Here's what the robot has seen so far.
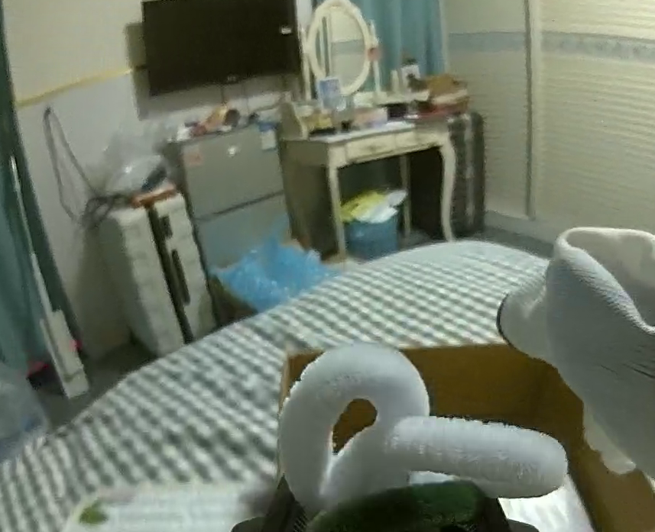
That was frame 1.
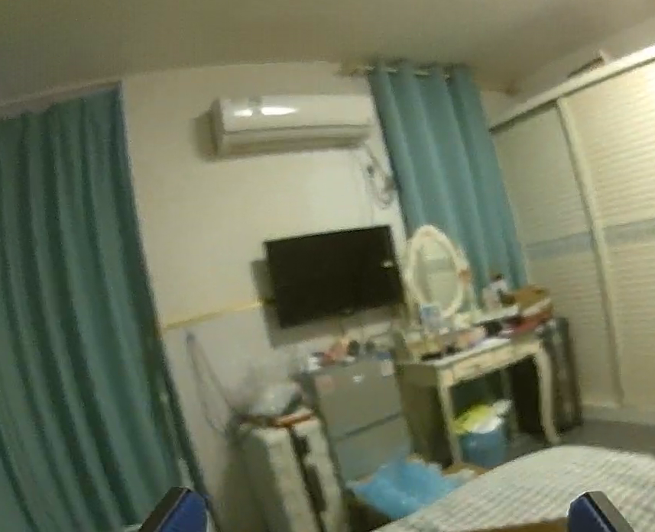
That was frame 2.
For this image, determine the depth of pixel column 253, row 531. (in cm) Around 198.3 centimeters
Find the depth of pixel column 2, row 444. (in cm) Around 159.9 centimeters
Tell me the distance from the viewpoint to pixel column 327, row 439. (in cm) Around 185.8 centimeters
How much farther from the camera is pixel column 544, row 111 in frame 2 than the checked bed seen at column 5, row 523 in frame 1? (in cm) 227.4 centimeters
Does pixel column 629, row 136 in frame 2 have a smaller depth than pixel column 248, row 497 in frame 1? No
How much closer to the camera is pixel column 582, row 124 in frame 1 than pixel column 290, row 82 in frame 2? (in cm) 55.7 centimeters
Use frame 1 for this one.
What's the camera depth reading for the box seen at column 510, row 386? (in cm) Around 34.4 centimeters
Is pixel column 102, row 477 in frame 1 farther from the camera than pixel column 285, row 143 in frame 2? No
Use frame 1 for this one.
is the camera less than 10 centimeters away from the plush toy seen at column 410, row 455 Yes
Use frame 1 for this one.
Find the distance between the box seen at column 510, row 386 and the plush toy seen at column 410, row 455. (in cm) Around 30.6 centimeters
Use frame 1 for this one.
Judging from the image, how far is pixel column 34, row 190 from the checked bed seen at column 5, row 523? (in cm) Around 166.4 centimeters
